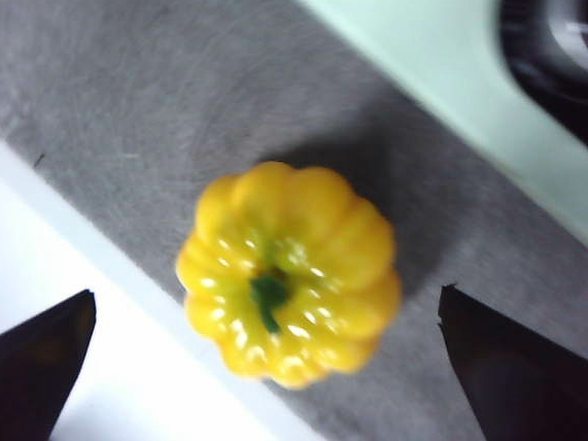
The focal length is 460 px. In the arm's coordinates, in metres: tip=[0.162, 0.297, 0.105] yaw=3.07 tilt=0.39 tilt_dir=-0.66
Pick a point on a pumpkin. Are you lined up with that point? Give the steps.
Pumpkin: pixel (288, 271)
Going straight down, the gripper lands at: (297, 270)
Error right in the picture ≈ -0.003 m
Error up in the picture ≈ -0.001 m
Picture right, in the arm's axes = (cos(yaw), sin(yaw)) = (cos(3.07), sin(3.07)) = (-0.997, 0.072)
Picture up, in the arm's axes = (-sin(yaw), cos(yaw)) = (-0.072, -0.997)
Move = error right × picture right + error up × picture up = -0.003 × (-0.997, 0.072) + (-0.001) × (-0.072, -0.997) = (0.003, 0.001) m
Goal = tip + move = (0.162, 0.297) + (0.003, 0.001) = (0.165, 0.298) m
Distance to move = √(0.003² + 0.001²) = 0.003 m
Lined up (within 0.02 m)? 0.003 < 0.02, so yes
